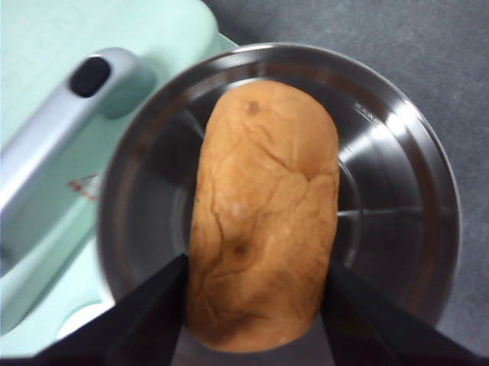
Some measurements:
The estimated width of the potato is 44 mm.
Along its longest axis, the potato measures 81 mm.
